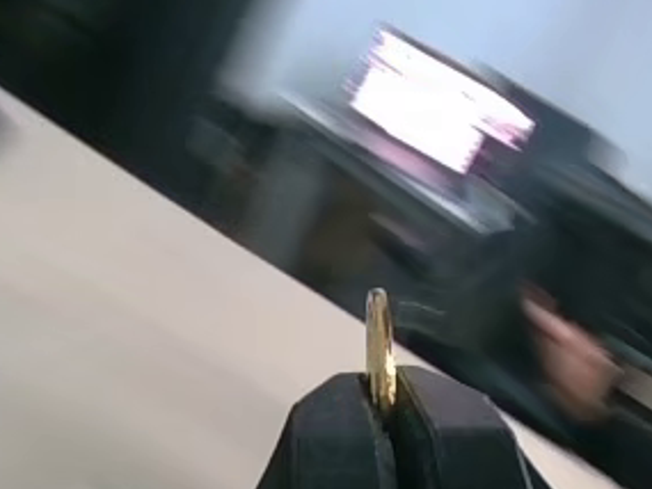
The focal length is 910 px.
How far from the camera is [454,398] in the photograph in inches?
3.22

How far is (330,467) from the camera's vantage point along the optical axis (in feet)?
0.23

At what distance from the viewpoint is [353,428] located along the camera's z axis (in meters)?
0.08

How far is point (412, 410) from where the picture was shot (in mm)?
81

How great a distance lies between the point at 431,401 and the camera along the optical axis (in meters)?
0.08

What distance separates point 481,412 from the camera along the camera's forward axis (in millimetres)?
80
